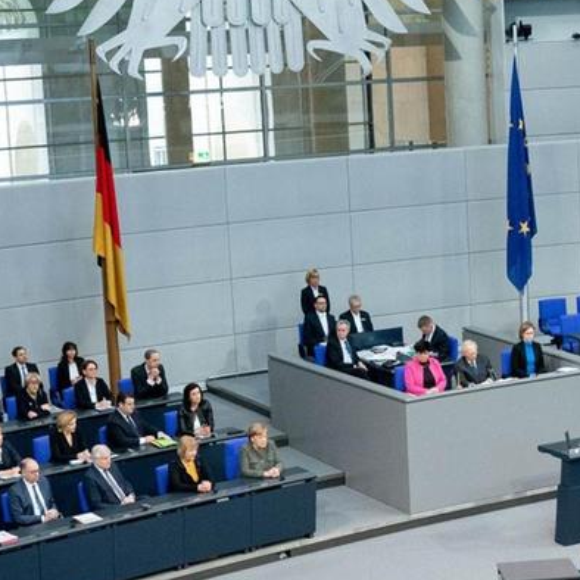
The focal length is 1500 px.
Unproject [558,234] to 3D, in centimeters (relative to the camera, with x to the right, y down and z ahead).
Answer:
(347, -71, 1948)

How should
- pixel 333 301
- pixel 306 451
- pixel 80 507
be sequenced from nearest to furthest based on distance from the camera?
pixel 80 507 → pixel 306 451 → pixel 333 301

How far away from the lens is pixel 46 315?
16.9m

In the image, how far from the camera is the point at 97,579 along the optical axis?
11.5m

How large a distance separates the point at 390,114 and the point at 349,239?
295cm

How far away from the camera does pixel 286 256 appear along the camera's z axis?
1829cm

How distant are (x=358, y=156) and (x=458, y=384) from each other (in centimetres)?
506

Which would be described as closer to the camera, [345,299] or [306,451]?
[306,451]

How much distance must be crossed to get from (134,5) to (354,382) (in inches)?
213

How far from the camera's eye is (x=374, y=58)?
18412 millimetres

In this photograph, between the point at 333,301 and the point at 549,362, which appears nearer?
the point at 549,362

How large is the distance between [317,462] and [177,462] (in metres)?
2.68

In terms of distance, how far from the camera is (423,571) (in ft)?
39.2

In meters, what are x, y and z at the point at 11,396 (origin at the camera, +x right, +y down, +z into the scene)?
(-2.82, 1.08, 15.12)

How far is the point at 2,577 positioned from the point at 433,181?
9562mm

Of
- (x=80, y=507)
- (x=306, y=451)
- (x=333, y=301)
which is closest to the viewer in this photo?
(x=80, y=507)

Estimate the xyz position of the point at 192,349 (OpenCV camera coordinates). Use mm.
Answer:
(-1166, 711, 17857)

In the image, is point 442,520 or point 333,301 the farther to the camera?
point 333,301

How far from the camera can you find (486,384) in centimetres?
1352

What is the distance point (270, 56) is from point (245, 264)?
2.49 m

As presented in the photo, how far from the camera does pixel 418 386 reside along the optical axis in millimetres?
13980

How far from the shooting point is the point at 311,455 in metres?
14.9

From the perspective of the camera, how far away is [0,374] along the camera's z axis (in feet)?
54.6
